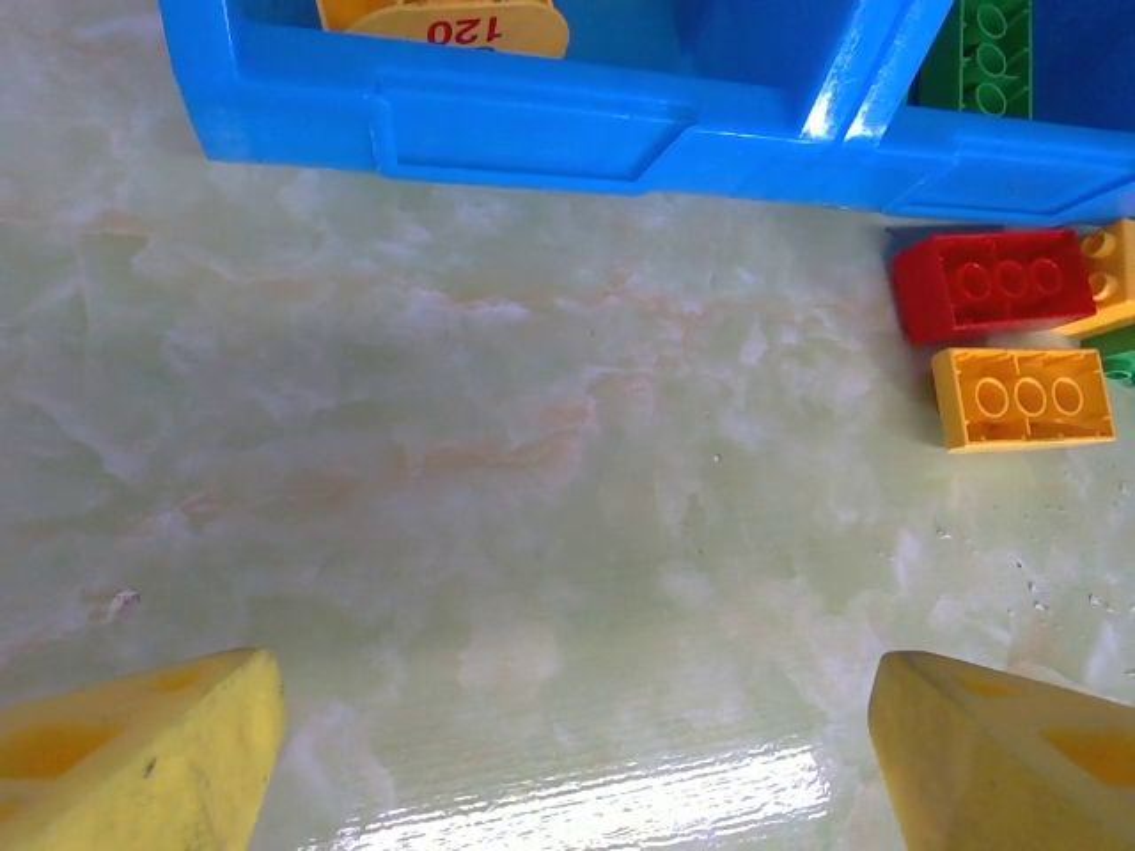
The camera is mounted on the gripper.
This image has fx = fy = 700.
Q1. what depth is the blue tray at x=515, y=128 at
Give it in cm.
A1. Around 16.6 centimeters.

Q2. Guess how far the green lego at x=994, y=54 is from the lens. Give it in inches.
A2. I'd say 9.7 inches.

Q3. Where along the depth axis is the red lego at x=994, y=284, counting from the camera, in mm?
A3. Its depth is about 232 millimeters.

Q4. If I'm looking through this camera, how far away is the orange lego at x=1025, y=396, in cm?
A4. Roughly 23.2 centimeters from the viewpoint.

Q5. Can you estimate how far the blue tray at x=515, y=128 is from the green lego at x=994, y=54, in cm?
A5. Best guess: 19.3 centimeters.

